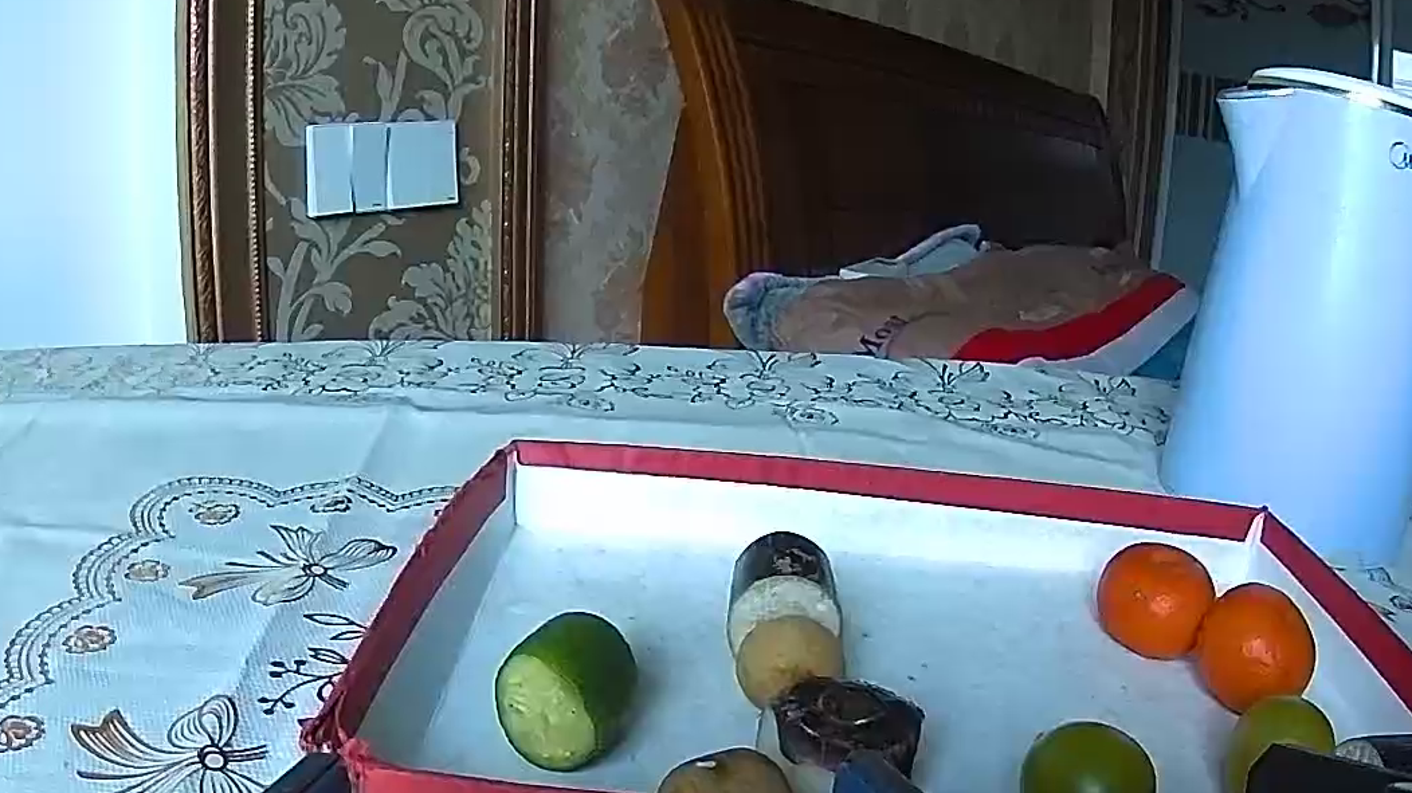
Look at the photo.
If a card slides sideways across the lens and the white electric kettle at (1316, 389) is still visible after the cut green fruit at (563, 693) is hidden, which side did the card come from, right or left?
Left.
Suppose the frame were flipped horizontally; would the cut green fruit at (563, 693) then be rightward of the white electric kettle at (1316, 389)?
Yes.
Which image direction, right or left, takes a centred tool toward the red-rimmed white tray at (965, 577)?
Right.
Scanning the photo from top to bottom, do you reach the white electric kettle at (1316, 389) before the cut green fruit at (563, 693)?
Yes.
